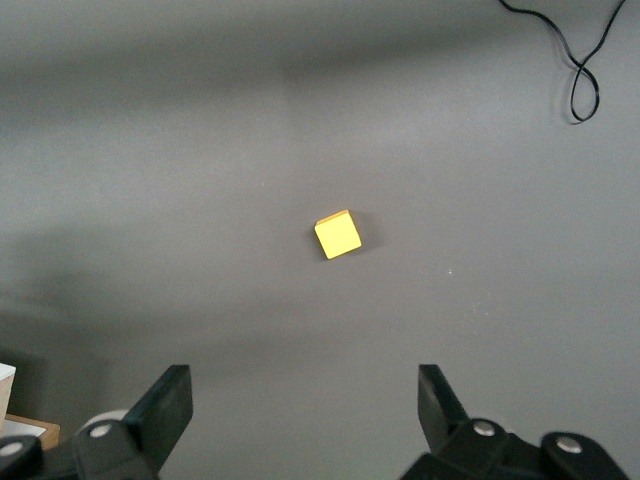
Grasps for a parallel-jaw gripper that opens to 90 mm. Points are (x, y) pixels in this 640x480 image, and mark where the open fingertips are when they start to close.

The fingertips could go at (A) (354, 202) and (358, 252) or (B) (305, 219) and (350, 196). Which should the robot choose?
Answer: A

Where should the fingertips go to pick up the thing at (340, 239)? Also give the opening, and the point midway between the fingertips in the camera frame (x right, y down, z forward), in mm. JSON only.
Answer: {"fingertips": [[315, 242], [361, 223]], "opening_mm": 72, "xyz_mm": [23, -12, 560]}

